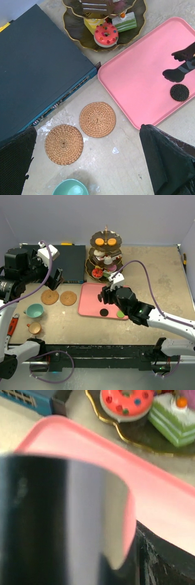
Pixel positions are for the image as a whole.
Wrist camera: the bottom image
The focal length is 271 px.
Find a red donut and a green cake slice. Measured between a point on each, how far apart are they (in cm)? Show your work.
Red donut: pixel (126, 393), depth ~ 33.6 cm
Green cake slice: pixel (173, 418), depth ~ 32.3 cm
Offset across the image ~ 6.5 cm
Depth offset = 33.6 - 32.3 = 1.3 cm
Straight-line distance = sqrt(offset across the image**2 + depth offset**2) = sqrt(6.5**2 + 1.3**2) = 6.6 cm
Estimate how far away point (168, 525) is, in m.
0.33
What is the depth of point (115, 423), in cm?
33.8
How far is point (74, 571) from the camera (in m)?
0.08
